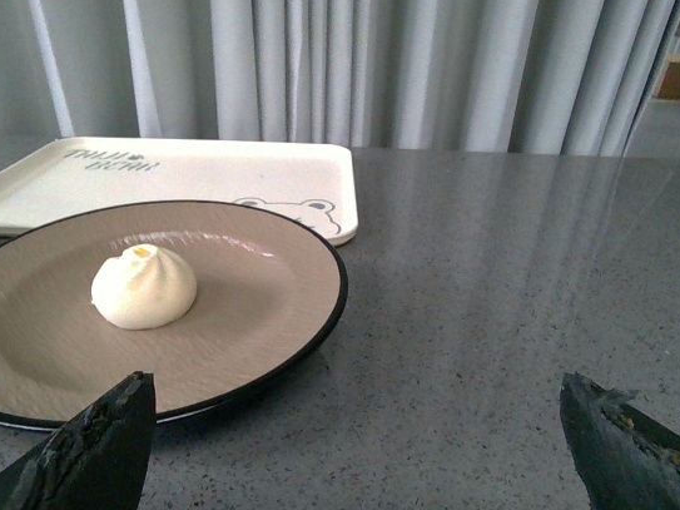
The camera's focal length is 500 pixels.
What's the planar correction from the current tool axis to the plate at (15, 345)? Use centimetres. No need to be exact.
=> left 16, then down 9
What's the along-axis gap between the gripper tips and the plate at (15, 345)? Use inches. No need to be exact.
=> 5
